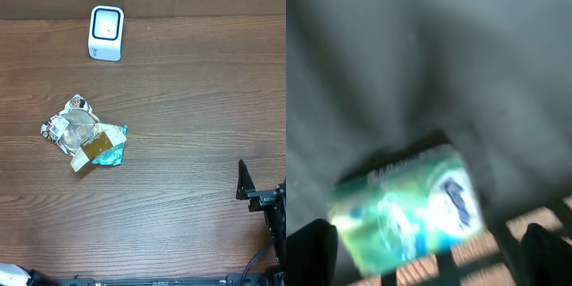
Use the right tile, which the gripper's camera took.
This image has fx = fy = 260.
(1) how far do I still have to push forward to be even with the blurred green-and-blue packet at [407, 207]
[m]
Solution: approx. 0.027m
